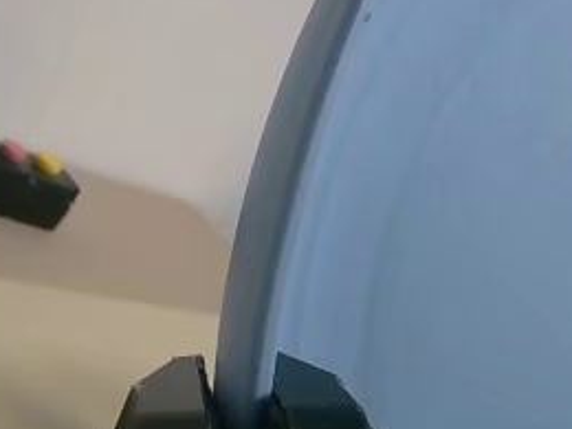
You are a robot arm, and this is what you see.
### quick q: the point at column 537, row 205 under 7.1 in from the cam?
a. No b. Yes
b

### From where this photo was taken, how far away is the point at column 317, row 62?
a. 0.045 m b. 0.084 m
b

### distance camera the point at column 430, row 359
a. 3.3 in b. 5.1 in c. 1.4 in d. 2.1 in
b

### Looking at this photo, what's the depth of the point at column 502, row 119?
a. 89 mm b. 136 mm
b

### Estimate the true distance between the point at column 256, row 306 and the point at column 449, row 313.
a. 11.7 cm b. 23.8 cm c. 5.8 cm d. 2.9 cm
c

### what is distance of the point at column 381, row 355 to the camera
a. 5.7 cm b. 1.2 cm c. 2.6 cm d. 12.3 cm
d

